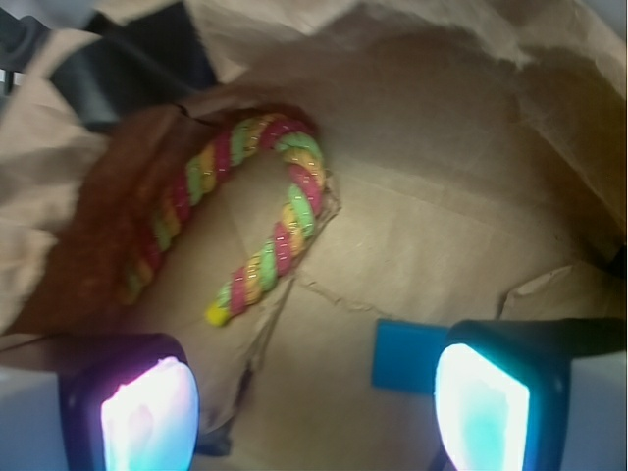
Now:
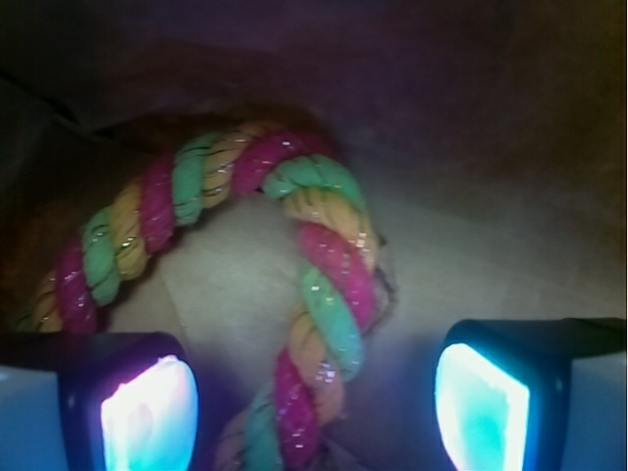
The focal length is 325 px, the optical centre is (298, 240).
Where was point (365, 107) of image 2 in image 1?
[326, 107]
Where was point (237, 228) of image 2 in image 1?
[261, 168]
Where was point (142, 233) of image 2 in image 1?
[215, 168]
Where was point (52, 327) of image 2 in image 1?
[171, 212]
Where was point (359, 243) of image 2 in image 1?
[315, 173]
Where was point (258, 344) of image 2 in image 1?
[269, 226]
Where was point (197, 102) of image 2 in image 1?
[242, 102]
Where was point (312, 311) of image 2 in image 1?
[292, 202]
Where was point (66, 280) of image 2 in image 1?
[178, 189]
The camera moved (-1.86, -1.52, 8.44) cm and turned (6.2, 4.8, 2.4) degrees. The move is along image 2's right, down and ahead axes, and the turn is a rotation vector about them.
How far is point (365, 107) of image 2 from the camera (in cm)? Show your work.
Same point in image 1: (326, 107)
Lens distortion: small
Corrected for the turn = (326, 107) rotated by (-6.2, -4.8, -2.4) degrees = (294, 146)
Parallax in x = 294 - 365 = -71 px
Pixels from centre = 294 - 298 = -4 px
Depth = (focal length * move right - pixels from centre * move ahead) / parallax = (325 * (-1.86) - (-4) * 8.44) / (-71) = (-604.5 - (-33.76)) / (-71) = -570.74 / (-71) = 8.0 cm
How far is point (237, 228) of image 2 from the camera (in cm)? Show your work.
Same point in image 1: (261, 168)
Lens distortion: small
Corrected for the turn = (261, 168) rotated by (-6.2, -4.8, -2.4) degrees = (232, 206)
Parallax in y = 206 - 228 = -22 px
Pixels from centre = 206 - 240 = -34 px
Depth = (focal length * move down - pixels from centre * move ahead) / parallax = (325 * (-1.52) - (-34) * 8.44) / (-22) = (-494 - (-286.96)) / (-22) = -207.04 / (-22) = 9.4 cm
